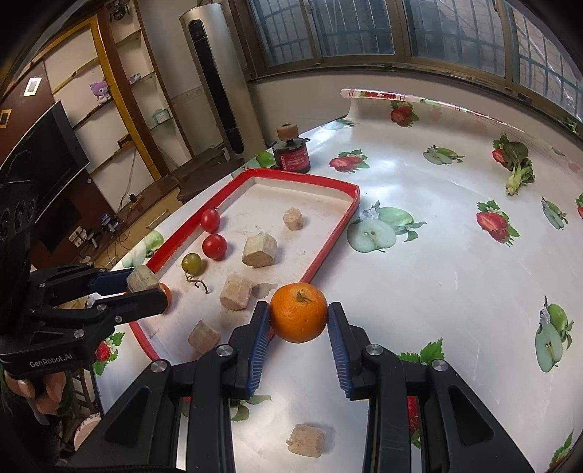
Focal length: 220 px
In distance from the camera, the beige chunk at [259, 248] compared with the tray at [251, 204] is closer.
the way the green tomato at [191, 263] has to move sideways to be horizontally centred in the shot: right.
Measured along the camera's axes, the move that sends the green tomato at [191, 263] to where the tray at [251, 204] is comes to 6 cm to the right, 9 cm up and 8 cm forward.
